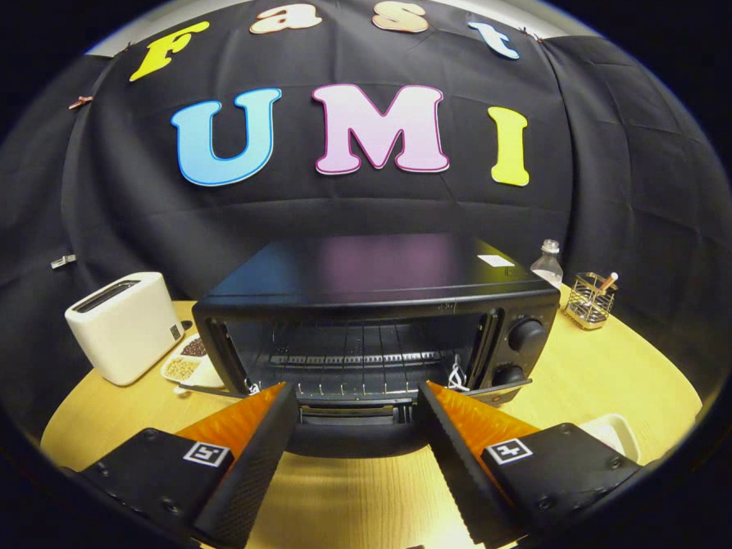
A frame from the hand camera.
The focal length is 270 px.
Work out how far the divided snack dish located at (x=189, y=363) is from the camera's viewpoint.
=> 14.3 in
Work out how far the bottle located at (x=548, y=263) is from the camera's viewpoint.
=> 15.0 in
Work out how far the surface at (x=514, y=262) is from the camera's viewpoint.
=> 10.9 in
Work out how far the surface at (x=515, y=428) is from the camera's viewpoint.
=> 3.2 in
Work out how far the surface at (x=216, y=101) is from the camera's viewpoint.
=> 20.5 in
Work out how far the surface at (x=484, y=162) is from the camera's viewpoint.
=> 26.7 in
